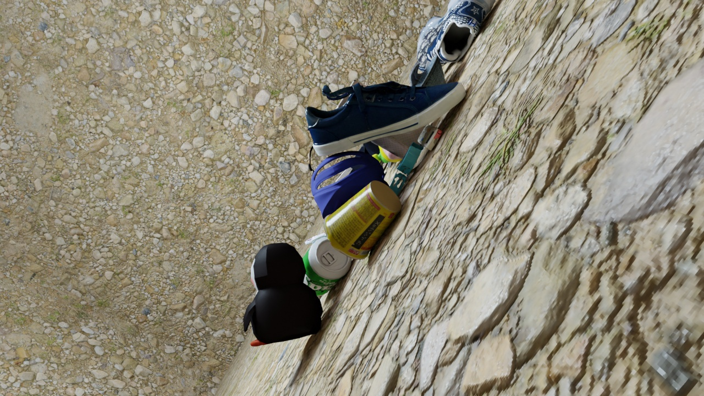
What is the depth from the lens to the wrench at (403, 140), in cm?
117.9
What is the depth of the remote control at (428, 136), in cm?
90.3
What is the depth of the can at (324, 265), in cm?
103.0
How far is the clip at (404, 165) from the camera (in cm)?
89.9
